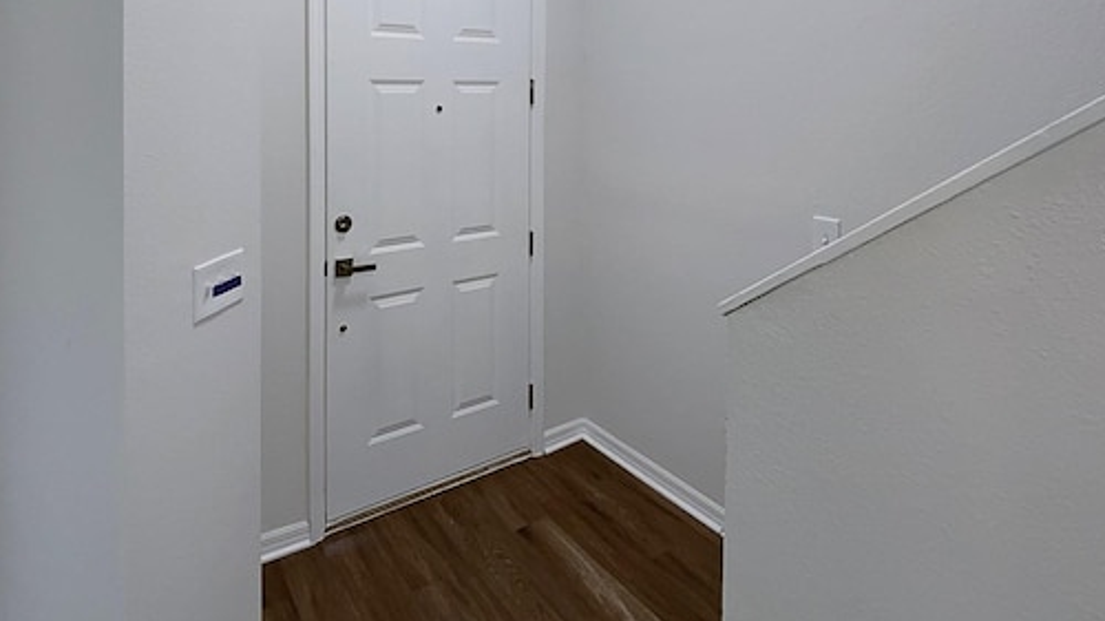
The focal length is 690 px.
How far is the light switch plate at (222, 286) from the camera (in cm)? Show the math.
Opposite edges: (242, 248), (195, 323)
Actual span ≈ 18.1 cm
Span in pixels = √((242 - 195)² + (323 - 248)²) = 89 px
Depth = focal length × actual span / span in pixels = 690 × 18.1 / 89 = 140.3 cm
